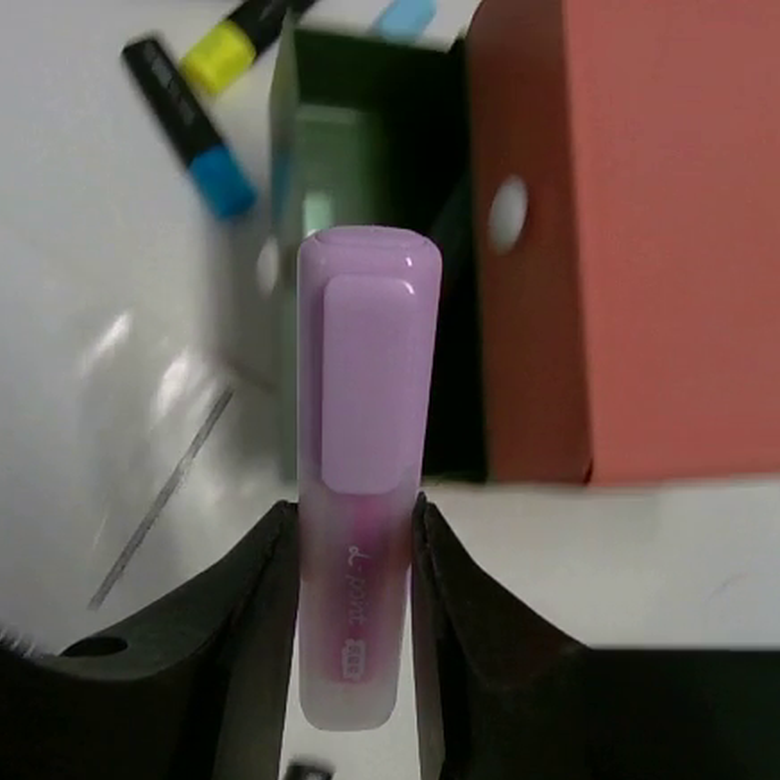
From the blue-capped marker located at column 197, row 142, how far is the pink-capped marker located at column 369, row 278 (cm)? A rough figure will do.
32
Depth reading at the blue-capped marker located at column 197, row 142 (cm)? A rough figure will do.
38
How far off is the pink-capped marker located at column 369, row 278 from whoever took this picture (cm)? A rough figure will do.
11
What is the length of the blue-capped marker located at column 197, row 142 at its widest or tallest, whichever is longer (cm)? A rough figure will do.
11
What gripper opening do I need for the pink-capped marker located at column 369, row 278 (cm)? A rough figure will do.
2
